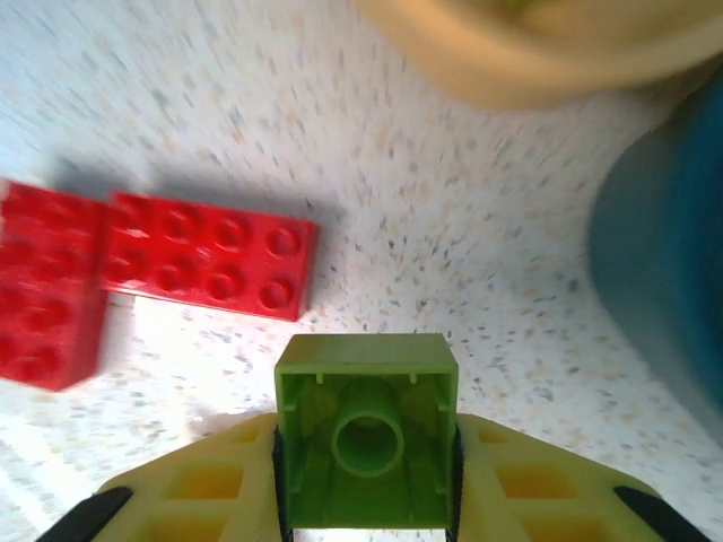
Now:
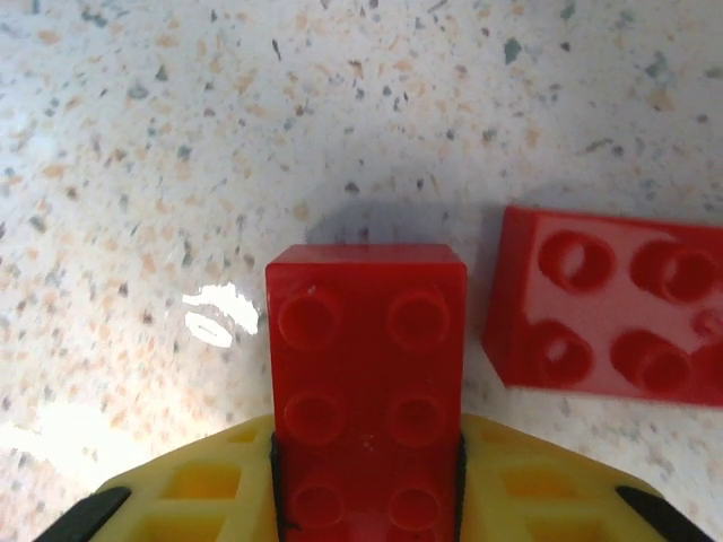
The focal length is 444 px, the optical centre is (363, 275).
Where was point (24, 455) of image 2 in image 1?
out of view
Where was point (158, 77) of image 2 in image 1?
out of view
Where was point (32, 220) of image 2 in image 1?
out of view
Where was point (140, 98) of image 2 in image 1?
out of view
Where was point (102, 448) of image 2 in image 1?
out of view
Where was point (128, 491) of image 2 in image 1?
on the gripper
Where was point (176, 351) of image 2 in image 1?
out of view
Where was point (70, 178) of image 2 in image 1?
out of view
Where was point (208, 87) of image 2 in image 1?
out of view
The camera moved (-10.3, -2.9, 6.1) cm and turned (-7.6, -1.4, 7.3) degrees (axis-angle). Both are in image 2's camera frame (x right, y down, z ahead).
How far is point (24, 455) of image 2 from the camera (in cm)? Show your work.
Same point in image 1: out of view, so can't triangulate
Depth ≈ 10.8 cm
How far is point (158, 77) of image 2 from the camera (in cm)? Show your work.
Same point in image 1: out of view, so can't triangulate
Depth ≈ 8.8 cm
